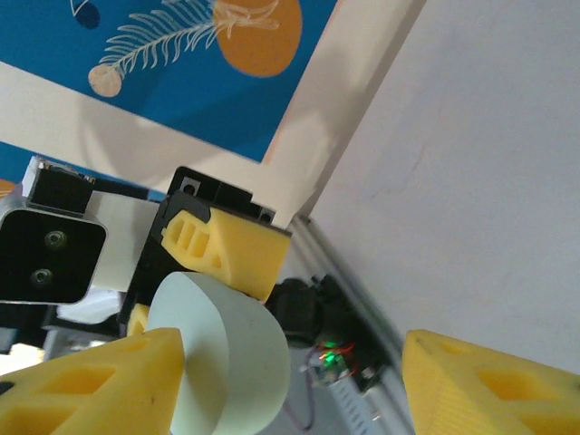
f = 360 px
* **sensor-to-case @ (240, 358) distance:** 8.7 centimeters
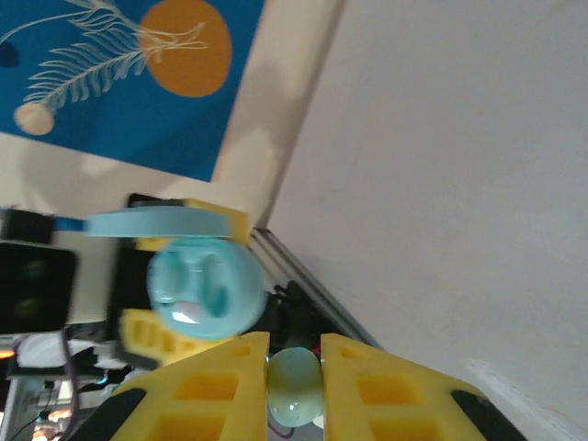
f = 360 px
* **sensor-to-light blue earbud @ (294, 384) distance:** 8.5 centimeters
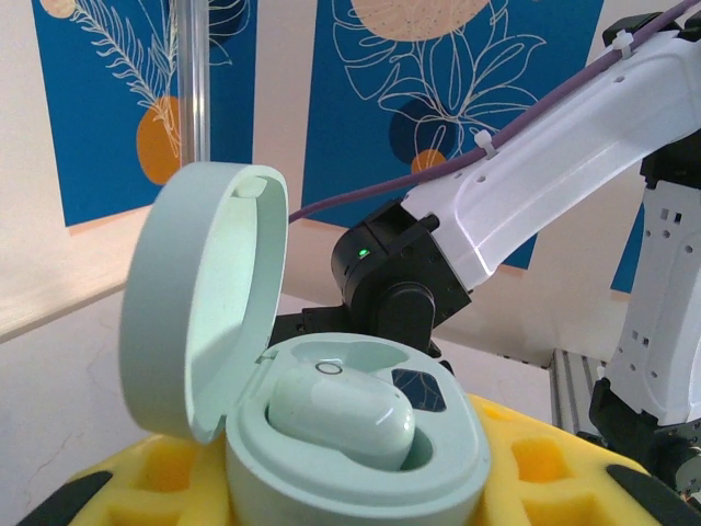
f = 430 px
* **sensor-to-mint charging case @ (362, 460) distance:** 6.7 centimeters
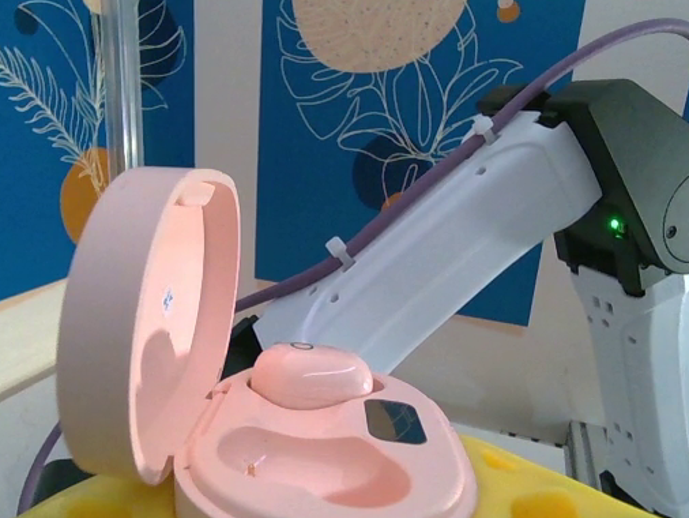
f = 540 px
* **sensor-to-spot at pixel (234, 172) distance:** 82.4 centimeters
